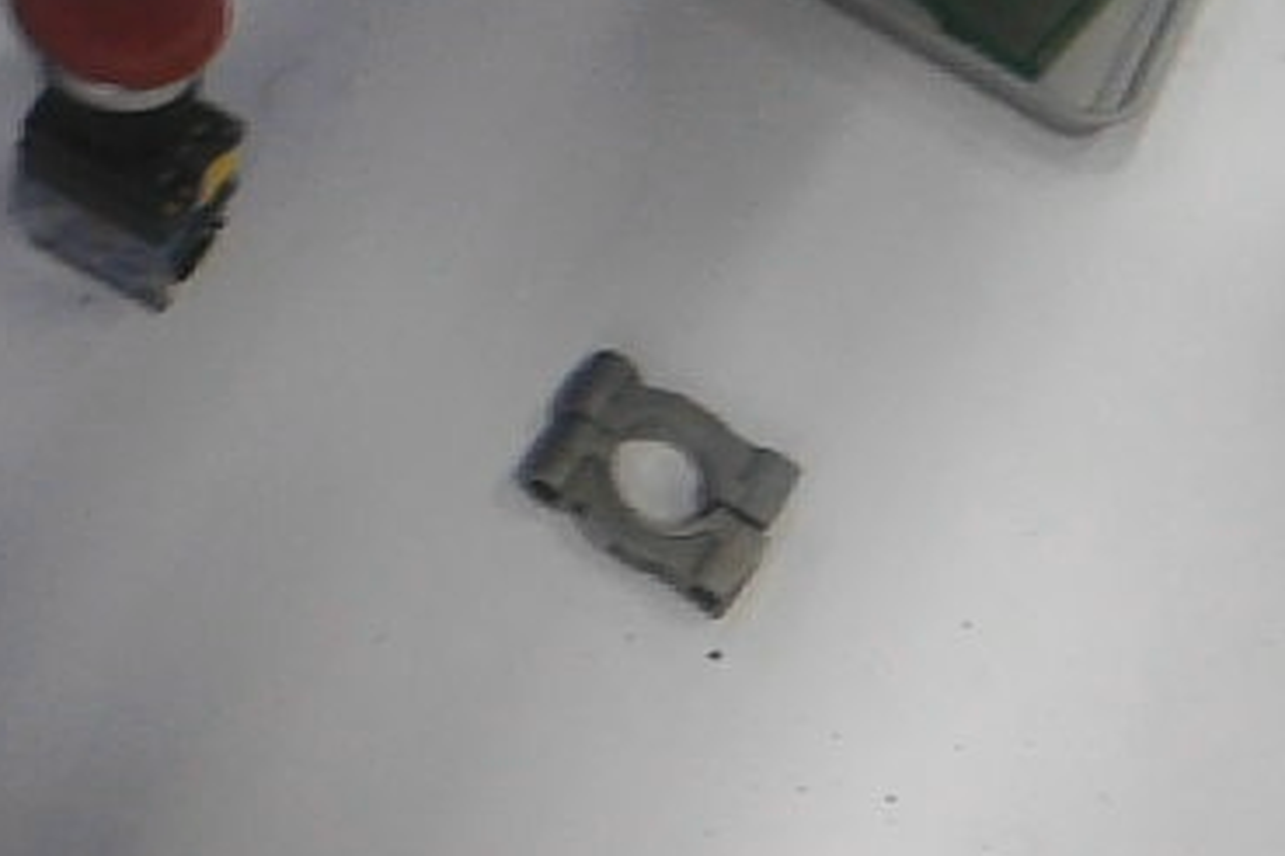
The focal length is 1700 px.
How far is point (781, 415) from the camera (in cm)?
39.6
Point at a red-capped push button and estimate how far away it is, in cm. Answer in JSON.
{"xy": [123, 8], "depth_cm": 30.3}
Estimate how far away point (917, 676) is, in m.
0.38
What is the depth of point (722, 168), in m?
0.42
